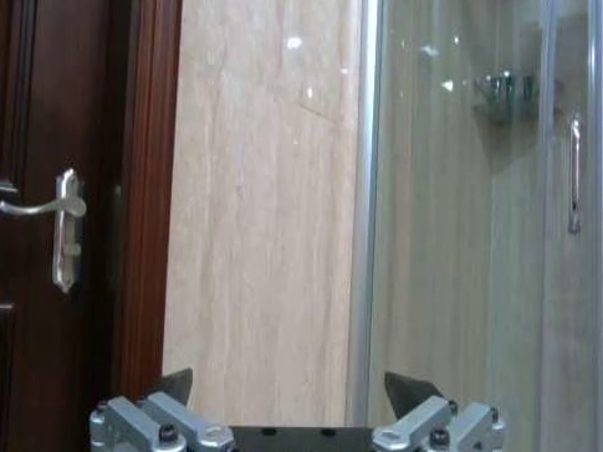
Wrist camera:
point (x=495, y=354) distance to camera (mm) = 1568
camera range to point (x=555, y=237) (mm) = 747
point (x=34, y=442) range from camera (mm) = 585
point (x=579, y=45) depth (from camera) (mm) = 769
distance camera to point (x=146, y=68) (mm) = 621
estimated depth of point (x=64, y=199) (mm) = 586
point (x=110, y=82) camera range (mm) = 661
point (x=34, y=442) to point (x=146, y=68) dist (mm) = 471
